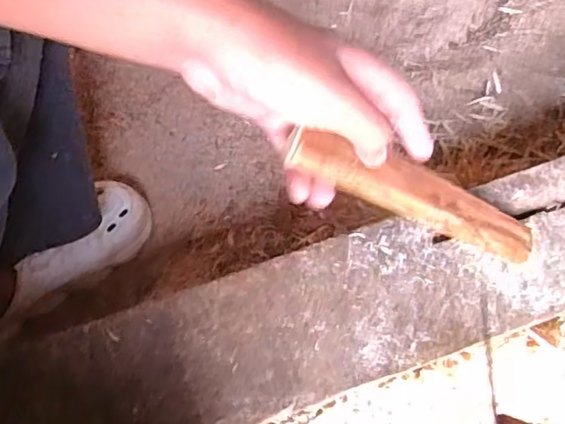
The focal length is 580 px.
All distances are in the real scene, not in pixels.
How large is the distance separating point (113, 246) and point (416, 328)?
12.79 inches

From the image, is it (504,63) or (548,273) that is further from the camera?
(504,63)

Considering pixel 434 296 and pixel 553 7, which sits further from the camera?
pixel 553 7

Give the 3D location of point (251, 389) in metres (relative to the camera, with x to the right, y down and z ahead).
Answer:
(-0.023, 0.134, 0.439)

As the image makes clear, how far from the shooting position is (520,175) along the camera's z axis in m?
0.489

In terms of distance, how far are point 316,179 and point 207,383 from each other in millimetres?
195

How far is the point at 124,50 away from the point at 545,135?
52.3 centimetres

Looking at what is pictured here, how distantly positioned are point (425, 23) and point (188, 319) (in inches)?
19.99

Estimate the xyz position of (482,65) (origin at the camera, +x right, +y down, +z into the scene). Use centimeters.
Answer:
(24.0, -17.6, 69.6)

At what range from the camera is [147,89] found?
2.399 ft

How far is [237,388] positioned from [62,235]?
0.215 meters

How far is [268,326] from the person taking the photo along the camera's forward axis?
1.477 ft

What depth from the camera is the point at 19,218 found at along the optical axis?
49.4 cm

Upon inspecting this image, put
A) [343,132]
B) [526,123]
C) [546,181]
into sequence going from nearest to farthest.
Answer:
[343,132]
[546,181]
[526,123]

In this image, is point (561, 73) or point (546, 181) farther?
point (561, 73)

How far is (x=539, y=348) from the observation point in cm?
49.2

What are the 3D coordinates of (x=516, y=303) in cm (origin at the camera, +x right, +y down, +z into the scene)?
(18.6, 7.2, 45.9)

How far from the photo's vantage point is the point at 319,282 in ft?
1.512

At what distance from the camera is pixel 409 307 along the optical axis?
0.457 m

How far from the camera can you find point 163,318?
44.8 cm

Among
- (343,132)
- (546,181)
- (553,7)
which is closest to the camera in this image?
(343,132)

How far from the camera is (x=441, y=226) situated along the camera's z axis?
40.0cm

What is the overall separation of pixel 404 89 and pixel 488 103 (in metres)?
0.384
